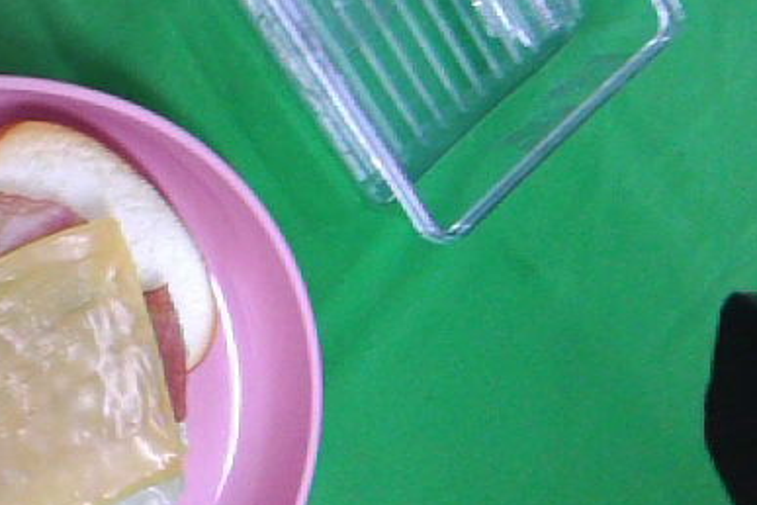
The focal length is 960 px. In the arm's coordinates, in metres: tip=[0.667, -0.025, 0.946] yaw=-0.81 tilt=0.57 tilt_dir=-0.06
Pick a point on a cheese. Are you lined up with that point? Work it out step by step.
Cheese: at (45, 382)
Going straight down, the gripper lands at: (54, 230)
Error right in the image ~ 0.000 m
Error up in the image ~ -0.044 m
Image right, in the arm's axes = (cos(yaw), sin(yaw)) = (cos(-0.81), sin(-0.81)) = (0.689, -0.724)
Image up, in the arm's axes = (-sin(yaw), cos(yaw)) = (0.724, 0.689)
Move = error right * image right + error up * image up = 0.000 * (0.689, -0.724) + (-0.044) * (0.724, 0.689) = (-0.032, -0.030) m
Goal = tip + move = (0.667, -0.025) + (-0.032, -0.030) = (0.635, -0.055) m
Distance to move = sqrt((-0.032)**2 + (-0.030)**2) = 0.044 m
Lined up (within 0.02 m)? 0.044 >= 0.02, so no
